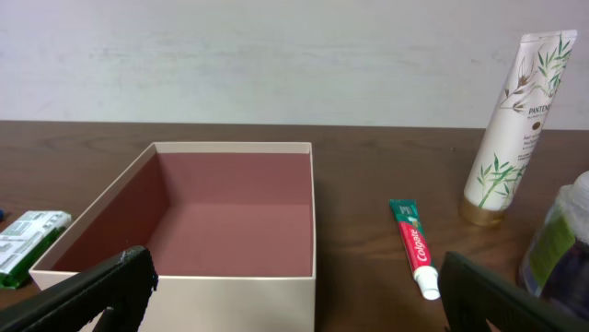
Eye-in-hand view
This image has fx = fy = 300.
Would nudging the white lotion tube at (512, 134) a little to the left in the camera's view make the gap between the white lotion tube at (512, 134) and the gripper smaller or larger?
Smaller
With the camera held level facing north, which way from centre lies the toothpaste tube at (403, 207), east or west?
East
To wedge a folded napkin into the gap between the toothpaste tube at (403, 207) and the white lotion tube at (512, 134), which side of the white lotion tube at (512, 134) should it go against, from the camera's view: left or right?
Left
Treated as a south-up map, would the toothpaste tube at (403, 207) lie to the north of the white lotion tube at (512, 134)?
Yes
